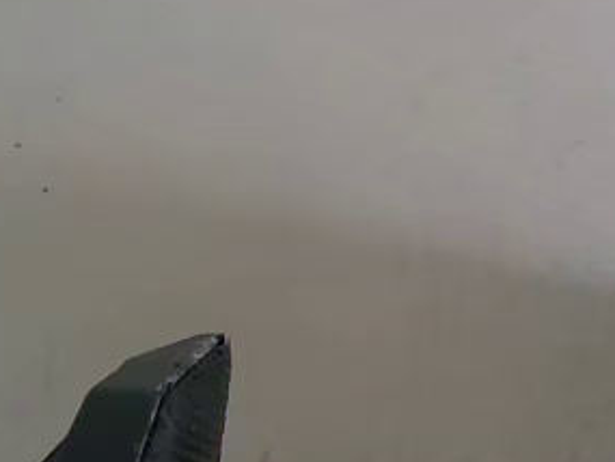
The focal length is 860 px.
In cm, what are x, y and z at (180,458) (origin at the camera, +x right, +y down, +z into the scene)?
(-1.2, 2.2, 8.1)

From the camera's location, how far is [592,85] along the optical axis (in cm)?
31.1

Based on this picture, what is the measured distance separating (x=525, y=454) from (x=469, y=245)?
6.8 cm

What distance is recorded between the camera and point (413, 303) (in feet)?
0.741

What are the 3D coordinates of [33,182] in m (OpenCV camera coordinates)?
(-0.076, -0.013, 0.242)

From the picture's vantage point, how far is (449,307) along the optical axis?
226 mm

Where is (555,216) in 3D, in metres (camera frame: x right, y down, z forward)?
(0.075, -0.004, 0.257)

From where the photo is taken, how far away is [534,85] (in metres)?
0.305

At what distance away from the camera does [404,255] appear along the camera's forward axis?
0.780ft

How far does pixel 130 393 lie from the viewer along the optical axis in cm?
7.9

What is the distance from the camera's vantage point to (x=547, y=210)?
25.8 cm

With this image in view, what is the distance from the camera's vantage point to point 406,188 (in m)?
0.258

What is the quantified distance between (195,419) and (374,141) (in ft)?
0.633

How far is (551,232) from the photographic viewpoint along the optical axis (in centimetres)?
25.2
